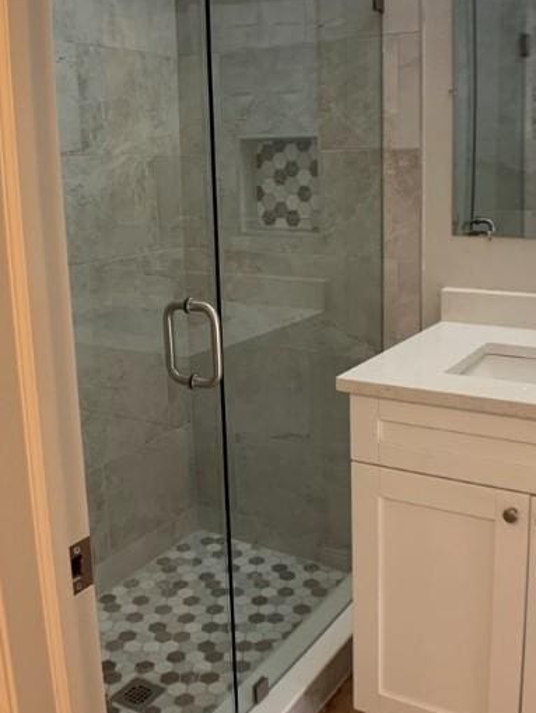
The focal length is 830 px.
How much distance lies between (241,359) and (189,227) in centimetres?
38

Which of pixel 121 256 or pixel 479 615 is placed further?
pixel 121 256

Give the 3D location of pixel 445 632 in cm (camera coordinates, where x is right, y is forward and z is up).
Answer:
(39, 183, -61)

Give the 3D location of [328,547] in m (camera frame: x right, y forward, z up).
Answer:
(0.19, 2.57, -0.59)

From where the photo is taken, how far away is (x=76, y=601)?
96 cm

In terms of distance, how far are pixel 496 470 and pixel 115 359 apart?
1135mm

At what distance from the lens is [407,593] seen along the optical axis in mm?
1856

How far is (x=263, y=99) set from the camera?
2238mm

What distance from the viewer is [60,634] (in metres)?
0.94

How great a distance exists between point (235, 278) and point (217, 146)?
13.4 inches

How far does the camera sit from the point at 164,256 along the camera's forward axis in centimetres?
227

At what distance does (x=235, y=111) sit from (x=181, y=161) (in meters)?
0.20

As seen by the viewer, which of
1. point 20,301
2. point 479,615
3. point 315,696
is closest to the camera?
point 20,301

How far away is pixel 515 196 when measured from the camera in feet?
7.08

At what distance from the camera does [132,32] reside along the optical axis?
2.26 meters

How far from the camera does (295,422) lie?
250 centimetres

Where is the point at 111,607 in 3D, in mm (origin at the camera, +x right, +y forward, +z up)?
(-429, 2342, -690)

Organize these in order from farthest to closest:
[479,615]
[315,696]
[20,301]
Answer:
[315,696], [479,615], [20,301]

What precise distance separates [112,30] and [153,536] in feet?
4.76

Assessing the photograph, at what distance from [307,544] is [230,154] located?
1195mm

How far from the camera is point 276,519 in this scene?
2.48m

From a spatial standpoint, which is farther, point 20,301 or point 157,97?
point 157,97
